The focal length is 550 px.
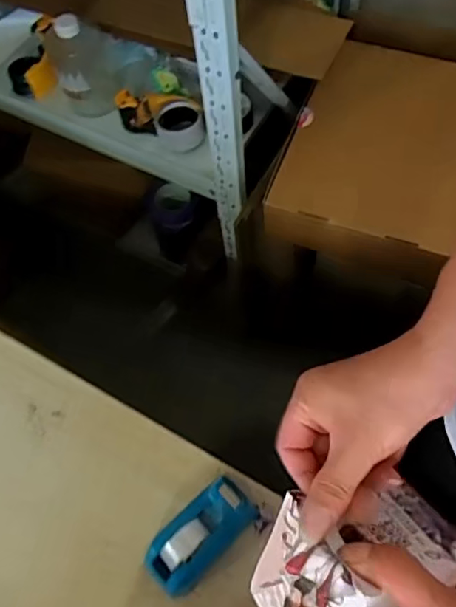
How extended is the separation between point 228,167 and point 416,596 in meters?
0.72

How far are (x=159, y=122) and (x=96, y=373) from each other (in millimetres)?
789

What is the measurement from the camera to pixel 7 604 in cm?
58.6

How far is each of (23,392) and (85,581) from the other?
219 millimetres

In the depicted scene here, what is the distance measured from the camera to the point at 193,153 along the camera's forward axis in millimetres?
989

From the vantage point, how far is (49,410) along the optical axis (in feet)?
2.19

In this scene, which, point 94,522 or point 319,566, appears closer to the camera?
point 319,566

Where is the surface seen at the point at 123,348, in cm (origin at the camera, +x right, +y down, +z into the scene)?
(-29.2, 11.9, 159.2)

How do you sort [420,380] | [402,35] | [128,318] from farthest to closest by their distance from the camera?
[128,318] → [402,35] → [420,380]

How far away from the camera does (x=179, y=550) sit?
1.748 feet

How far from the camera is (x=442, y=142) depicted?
104.5cm

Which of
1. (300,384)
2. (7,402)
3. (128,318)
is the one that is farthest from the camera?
(128,318)

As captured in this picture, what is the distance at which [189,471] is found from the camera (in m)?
0.63

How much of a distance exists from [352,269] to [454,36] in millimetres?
480

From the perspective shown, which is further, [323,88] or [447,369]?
[323,88]

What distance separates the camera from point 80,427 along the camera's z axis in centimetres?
65.7

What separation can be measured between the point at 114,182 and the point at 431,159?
745 mm

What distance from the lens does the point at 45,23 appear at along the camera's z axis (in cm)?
109.3

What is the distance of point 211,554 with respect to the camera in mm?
555

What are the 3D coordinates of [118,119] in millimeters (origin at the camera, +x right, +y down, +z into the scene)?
(-209, -357, 1042)

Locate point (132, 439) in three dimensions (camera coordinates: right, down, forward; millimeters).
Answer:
(-108, 151, 651)

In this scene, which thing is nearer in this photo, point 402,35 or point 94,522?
point 94,522

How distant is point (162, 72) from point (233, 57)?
0.33 metres
